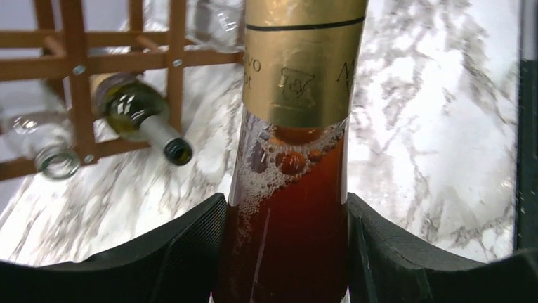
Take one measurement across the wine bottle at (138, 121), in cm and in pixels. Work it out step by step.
Real size: about 6.7 cm
Edge pixels: (122, 137), (163, 97)
Apparent size = sqrt((163 - 122)^2 + (137 - 97)^2) = 57 px
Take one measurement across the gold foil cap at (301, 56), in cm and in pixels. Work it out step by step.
Real size: about 3.1 cm
Edge pixels: (245, 55), (356, 58)
Apparent size = sqrt((356 - 245)^2 + (58 - 55)^2) = 111 px
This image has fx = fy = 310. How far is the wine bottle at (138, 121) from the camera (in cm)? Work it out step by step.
Distance from the camera = focal length * real size / apparent size = 310 * 6.7 / 57 = 36.4 cm
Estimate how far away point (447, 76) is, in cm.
32.7
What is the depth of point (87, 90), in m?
0.316
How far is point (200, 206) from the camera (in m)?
0.122
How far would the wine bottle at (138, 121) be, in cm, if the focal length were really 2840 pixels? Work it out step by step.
Distance from the camera = focal length * real size / apparent size = 2840 * 6.7 / 57 = 333.8 cm
